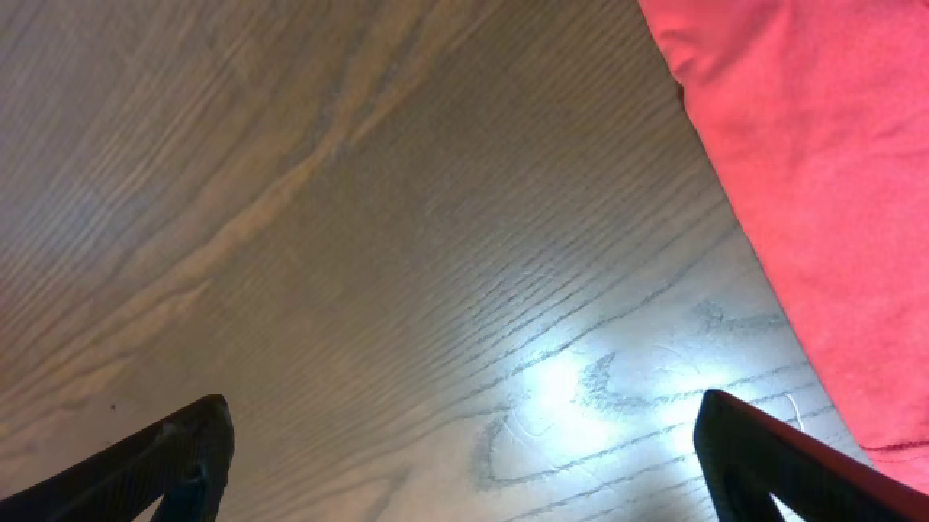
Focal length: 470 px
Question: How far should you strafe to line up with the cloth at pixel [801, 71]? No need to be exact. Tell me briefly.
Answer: Should be 15 cm to the right.

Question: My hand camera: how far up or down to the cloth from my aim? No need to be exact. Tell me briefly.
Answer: 6 cm up in the wrist view.

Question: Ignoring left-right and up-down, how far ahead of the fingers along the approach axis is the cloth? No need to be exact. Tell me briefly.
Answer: 14 cm forward.

